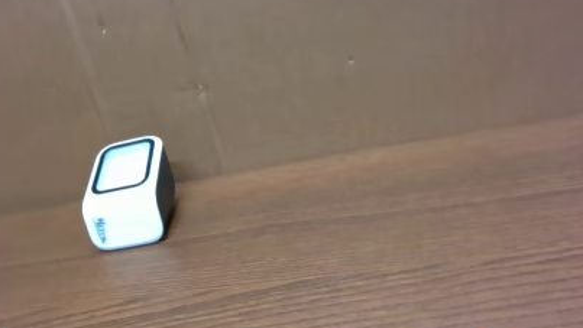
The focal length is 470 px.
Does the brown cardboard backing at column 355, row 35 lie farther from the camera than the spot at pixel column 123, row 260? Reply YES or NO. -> YES
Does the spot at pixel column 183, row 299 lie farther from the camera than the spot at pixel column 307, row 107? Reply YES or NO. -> NO
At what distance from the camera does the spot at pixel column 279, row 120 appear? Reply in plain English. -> Roughly 62.3 centimetres.
